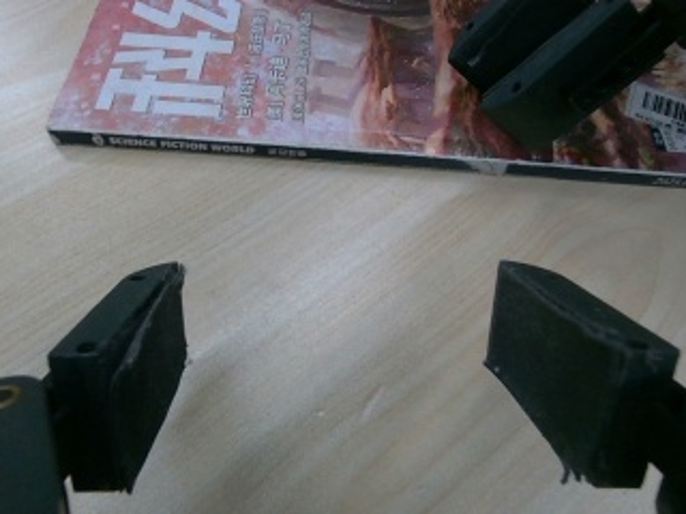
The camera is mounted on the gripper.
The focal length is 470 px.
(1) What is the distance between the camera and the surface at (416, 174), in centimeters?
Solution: 15.4 cm.
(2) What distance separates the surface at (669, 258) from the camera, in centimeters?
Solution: The camera is 14.9 cm from the surface at (669, 258).
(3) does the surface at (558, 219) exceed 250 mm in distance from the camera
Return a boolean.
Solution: false
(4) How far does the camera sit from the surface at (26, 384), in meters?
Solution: About 0.061 m from the camera.
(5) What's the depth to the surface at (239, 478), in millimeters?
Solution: About 105 mm.
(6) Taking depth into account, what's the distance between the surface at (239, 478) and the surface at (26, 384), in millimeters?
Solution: 59 mm or so.
